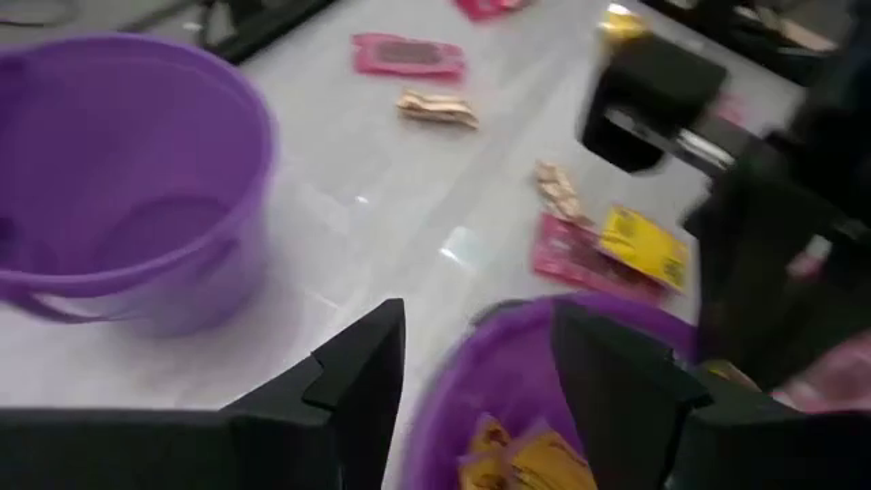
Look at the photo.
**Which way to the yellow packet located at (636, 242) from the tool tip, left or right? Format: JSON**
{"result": "right"}

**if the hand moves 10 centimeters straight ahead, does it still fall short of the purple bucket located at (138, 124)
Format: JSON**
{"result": true}

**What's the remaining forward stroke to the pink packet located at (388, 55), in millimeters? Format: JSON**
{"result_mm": 378}

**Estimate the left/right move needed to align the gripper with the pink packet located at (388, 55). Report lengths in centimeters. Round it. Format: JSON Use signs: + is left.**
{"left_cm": 6}

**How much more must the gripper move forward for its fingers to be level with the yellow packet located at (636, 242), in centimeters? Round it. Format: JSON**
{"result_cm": 25}

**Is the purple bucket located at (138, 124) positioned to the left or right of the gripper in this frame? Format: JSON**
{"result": "left"}

